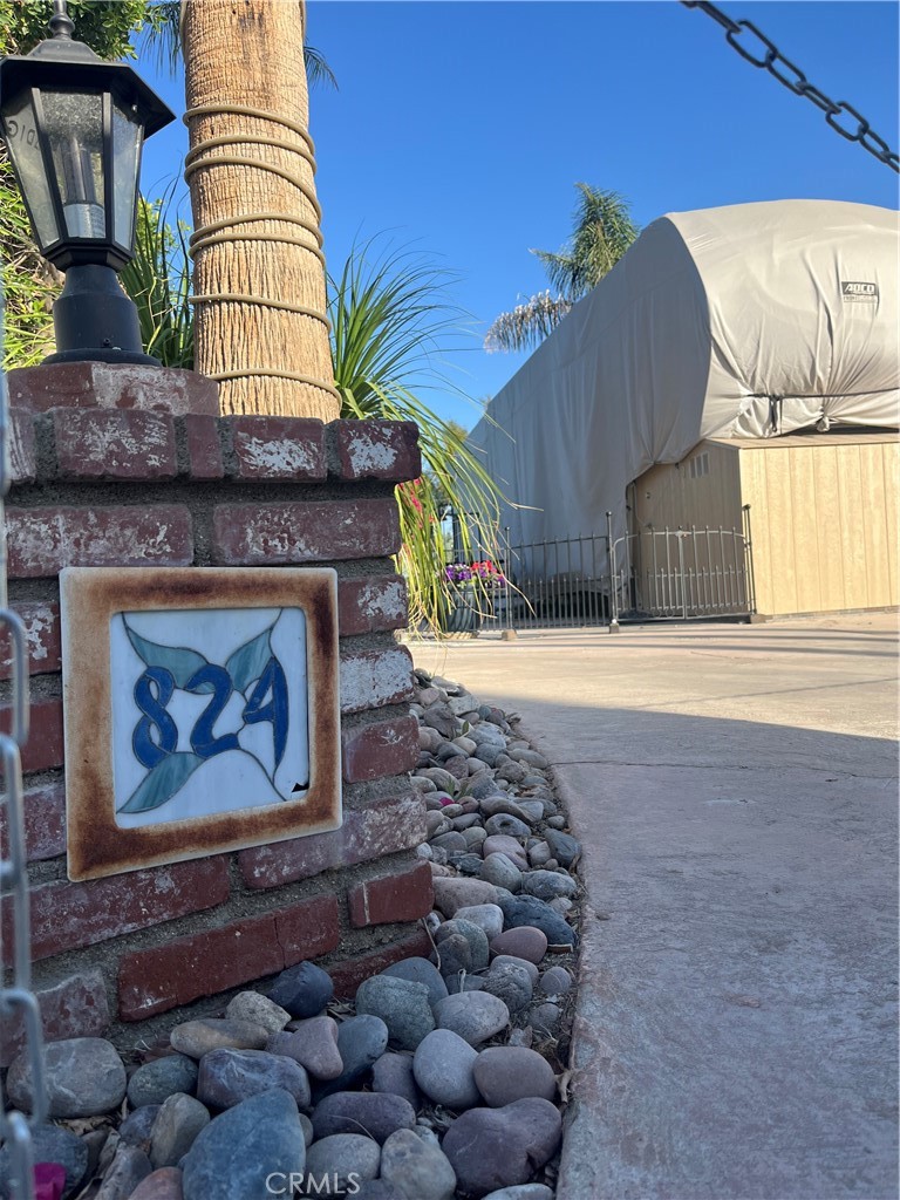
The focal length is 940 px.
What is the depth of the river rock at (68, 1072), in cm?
112.7
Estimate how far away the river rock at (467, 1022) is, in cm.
131.7
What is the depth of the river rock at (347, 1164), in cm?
102.2
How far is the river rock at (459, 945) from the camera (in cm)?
154.1
